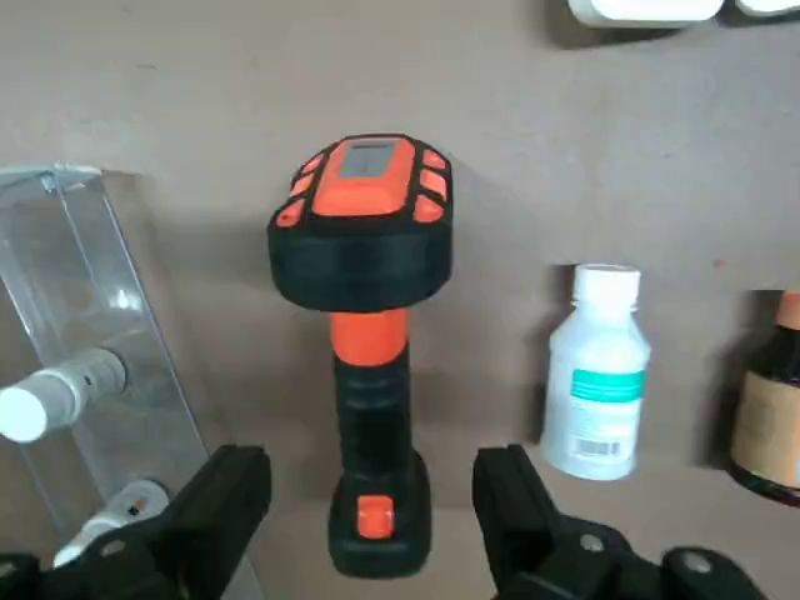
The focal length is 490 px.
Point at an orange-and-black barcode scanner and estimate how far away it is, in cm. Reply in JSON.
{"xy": [366, 325], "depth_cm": 18.0}
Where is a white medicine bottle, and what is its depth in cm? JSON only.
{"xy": [600, 374], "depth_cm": 21.9}
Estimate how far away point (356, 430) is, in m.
0.196
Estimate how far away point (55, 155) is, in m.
0.252
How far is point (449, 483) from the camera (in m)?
0.280
